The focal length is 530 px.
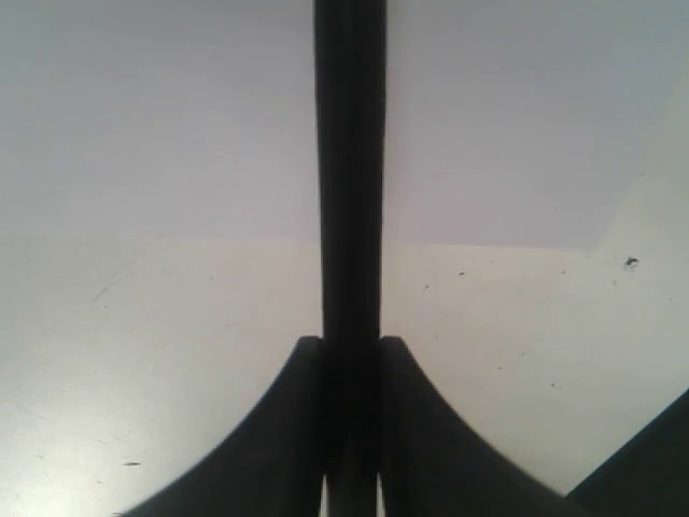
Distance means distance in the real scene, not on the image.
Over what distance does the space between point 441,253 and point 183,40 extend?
0.324 feet

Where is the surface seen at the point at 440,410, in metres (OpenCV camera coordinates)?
(0.016, 0.028, 0.085)

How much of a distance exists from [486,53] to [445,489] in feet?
0.35

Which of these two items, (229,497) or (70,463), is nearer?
(229,497)

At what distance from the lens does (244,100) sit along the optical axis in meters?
0.14

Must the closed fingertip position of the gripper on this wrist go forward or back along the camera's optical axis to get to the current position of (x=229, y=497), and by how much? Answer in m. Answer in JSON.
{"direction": "back", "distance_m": 0.057}

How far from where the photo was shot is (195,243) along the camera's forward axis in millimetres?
163

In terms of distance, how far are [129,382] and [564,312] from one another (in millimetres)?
161

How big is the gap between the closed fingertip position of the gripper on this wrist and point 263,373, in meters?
0.09

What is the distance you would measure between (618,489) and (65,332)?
0.26 m

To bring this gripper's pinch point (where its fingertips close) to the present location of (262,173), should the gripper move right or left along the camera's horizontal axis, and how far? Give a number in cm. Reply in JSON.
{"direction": "left", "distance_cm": 2.5}

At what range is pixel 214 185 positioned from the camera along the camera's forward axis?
0.15 metres

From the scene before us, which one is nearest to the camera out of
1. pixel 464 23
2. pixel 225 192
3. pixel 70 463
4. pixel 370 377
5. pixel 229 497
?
pixel 229 497

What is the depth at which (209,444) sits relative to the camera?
0.729 ft

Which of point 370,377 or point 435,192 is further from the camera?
point 435,192

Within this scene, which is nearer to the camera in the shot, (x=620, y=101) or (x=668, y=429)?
(x=620, y=101)

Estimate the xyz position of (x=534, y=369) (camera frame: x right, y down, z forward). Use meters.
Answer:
(0.076, 0.054, 0.212)

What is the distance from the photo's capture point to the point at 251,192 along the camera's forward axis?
6.06 inches

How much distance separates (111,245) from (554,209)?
0.14 m

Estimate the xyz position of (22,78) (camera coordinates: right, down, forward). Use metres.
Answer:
(-0.078, -0.038, 0.130)

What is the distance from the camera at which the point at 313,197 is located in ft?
0.51

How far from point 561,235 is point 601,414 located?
108mm

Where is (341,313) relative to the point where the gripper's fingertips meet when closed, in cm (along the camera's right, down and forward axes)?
(-0.2, -1.6, -1.7)

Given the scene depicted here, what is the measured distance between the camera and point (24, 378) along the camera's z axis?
19.0 centimetres

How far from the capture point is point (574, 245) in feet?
0.58

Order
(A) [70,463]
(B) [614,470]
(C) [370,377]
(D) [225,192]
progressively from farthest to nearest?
1. (B) [614,470]
2. (A) [70,463]
3. (D) [225,192]
4. (C) [370,377]

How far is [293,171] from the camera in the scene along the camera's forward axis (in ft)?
0.49
